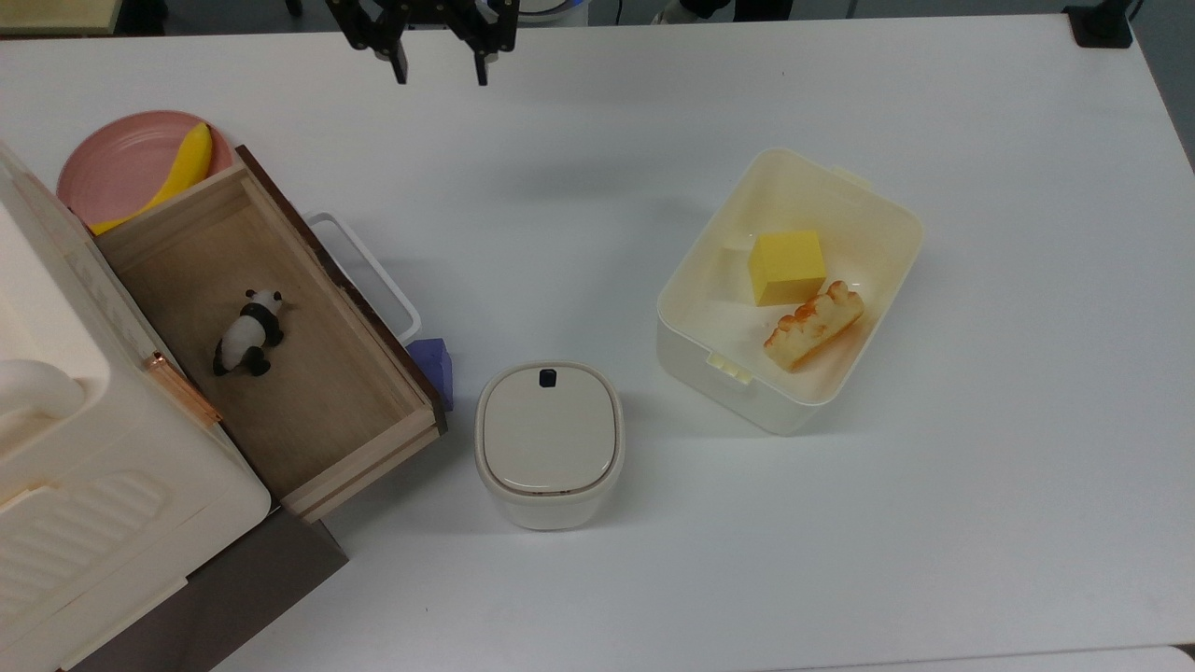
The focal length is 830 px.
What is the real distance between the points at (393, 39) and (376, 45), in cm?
2.2
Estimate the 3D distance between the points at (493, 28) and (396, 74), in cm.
9.2
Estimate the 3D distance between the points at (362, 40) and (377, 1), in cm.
4.6
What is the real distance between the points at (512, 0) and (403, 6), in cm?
7.7
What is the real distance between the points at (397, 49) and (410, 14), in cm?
5.7
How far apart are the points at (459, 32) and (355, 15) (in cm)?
7.9
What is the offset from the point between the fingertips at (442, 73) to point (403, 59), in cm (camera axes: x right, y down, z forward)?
-3.1, -0.9, -0.8
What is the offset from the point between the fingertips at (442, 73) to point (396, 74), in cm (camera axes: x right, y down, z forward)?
-3.5, 0.6, -1.5
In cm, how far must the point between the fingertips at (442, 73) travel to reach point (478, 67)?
4.1
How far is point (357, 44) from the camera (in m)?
0.639
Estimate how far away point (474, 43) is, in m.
0.640
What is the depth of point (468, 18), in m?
0.630
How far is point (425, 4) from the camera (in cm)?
60.2
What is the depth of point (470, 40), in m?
0.637
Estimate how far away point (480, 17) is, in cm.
64.1
